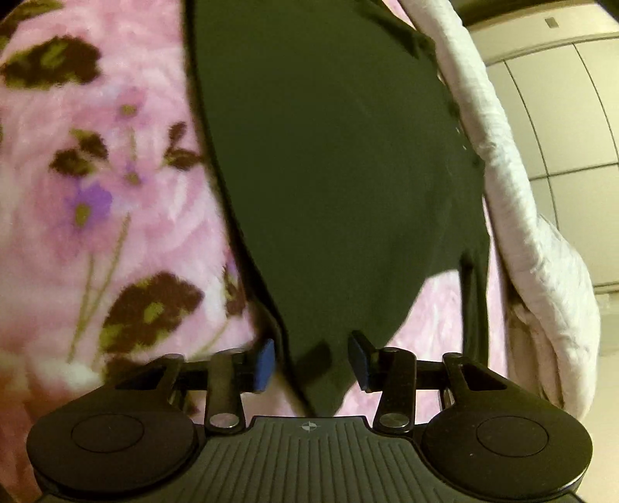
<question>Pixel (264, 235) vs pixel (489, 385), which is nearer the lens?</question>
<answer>Pixel (489, 385)</answer>
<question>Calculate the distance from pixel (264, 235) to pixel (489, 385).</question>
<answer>Roughly 11.6 centimeters</answer>
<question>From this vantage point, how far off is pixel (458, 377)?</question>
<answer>Roughly 6.9 centimeters</answer>
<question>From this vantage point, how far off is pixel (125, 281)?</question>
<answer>Roughly 10.7 centimeters</answer>
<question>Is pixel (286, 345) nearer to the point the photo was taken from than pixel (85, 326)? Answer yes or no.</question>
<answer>No</answer>
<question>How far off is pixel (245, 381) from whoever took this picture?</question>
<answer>Roughly 8.6 centimeters</answer>
